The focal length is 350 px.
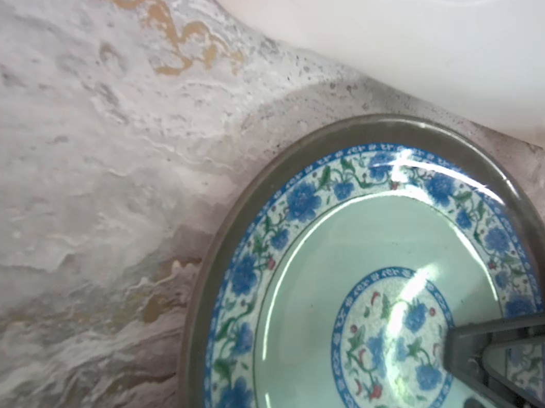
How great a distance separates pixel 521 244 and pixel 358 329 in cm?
8.1

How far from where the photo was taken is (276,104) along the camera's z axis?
121mm

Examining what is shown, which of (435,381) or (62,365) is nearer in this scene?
(62,365)

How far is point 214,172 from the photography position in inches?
4.35

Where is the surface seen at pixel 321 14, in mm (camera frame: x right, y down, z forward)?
(14, -49, 97)

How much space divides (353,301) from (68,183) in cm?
8.9

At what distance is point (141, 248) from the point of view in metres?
0.101

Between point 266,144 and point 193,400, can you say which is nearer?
point 193,400

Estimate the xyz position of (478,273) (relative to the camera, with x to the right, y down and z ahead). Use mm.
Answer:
(89, 28, 136)

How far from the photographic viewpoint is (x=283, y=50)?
0.124 meters

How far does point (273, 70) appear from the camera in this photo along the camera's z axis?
0.398ft

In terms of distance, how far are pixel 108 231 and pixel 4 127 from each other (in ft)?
0.097

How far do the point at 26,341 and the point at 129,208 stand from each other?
3.6cm

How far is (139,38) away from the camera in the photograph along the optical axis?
0.103 meters

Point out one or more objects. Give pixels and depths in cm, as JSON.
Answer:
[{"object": "teal plate", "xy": [321, 344], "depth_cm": 11.3}]

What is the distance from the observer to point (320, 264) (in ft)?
0.382

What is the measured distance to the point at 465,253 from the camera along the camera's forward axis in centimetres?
13.5

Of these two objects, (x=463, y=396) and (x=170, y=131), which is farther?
(x=463, y=396)
